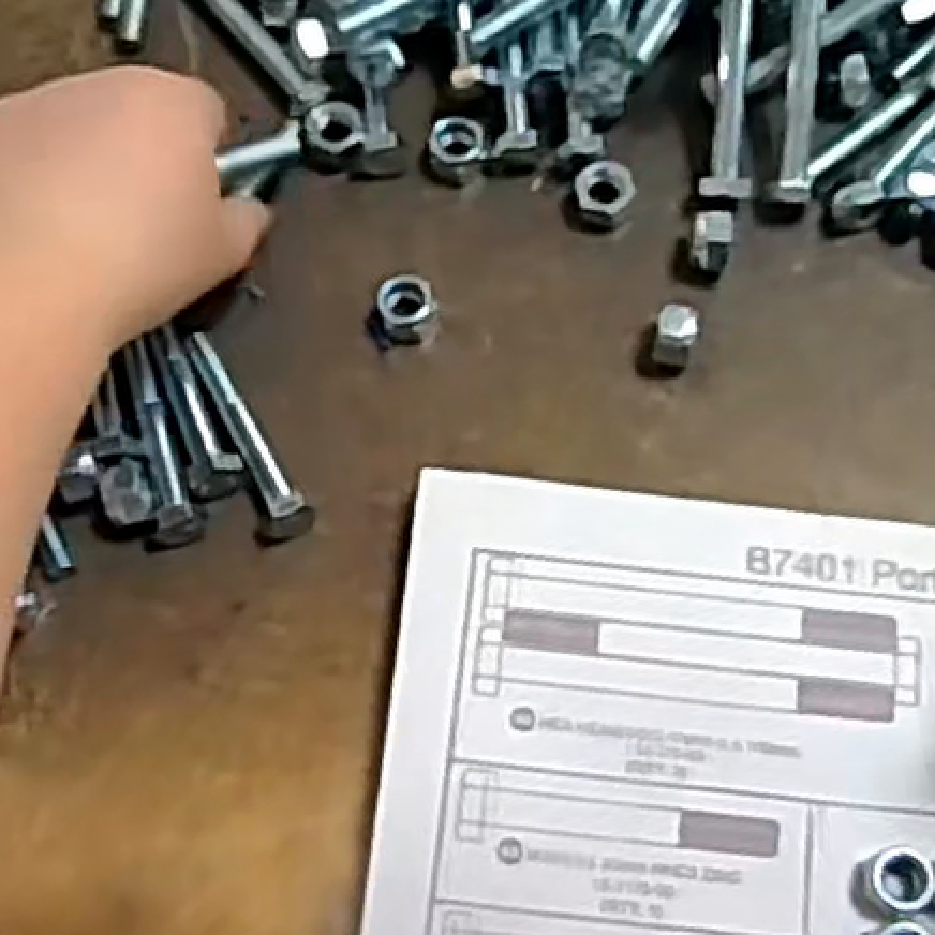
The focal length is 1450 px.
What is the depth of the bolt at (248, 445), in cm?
43.7
